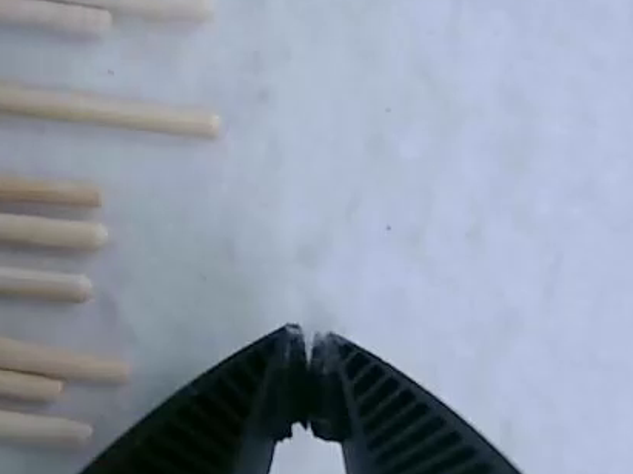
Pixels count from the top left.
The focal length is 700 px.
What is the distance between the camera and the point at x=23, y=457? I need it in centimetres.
Approximately 12.9 centimetres.
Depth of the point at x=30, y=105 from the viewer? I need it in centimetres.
Approximately 13.7 centimetres.
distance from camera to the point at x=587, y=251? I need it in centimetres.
Approximately 16.1 centimetres.
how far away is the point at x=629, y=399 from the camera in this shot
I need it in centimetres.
Approximately 15.9 centimetres.
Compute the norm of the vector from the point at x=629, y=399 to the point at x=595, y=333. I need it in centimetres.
Approximately 1.7 centimetres.
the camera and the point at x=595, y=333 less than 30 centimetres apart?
Yes.
